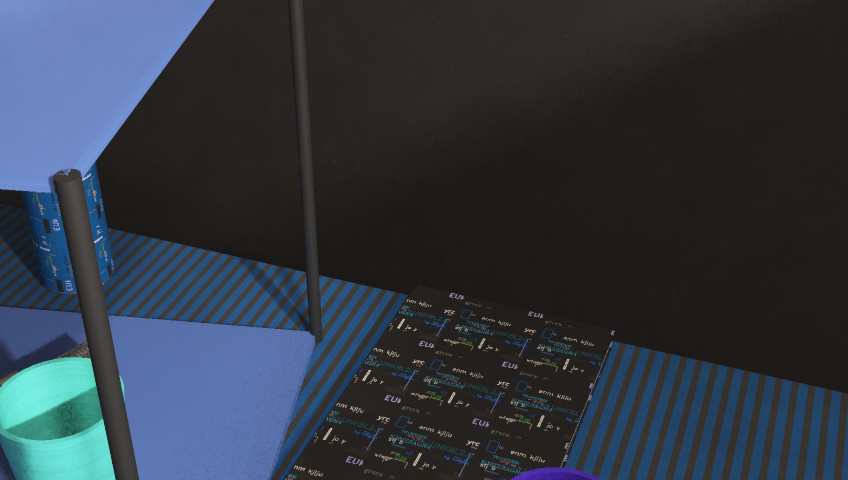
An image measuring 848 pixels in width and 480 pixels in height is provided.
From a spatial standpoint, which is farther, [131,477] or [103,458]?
[103,458]

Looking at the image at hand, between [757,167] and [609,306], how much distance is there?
0.727ft

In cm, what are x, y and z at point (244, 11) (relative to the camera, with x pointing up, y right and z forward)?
(22.8, -17.9, 112.7)

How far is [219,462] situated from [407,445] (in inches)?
4.46

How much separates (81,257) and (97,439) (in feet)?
0.72

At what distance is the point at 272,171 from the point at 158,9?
755 mm

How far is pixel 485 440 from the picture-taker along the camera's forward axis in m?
0.69

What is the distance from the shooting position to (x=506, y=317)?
2.598ft

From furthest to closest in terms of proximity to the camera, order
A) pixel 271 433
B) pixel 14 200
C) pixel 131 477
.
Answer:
pixel 14 200
pixel 271 433
pixel 131 477

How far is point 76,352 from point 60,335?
0.185ft

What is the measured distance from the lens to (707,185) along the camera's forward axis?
104.8cm

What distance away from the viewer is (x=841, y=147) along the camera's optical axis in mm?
984

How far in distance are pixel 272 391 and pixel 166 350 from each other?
0.09 m

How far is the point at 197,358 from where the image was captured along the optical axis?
761 mm

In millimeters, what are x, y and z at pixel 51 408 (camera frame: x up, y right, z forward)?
(-91, -200, 609)

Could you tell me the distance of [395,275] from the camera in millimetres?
1238

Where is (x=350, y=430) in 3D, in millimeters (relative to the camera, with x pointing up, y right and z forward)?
(-117, -45, 697)

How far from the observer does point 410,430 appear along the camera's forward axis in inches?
27.44

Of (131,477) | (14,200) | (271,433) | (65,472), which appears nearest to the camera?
(131,477)

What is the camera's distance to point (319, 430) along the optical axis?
27.42 inches

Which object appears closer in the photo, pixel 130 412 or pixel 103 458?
pixel 103 458

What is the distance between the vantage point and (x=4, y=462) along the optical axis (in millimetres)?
679

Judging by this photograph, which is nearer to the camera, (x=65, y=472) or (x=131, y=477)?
(x=131, y=477)
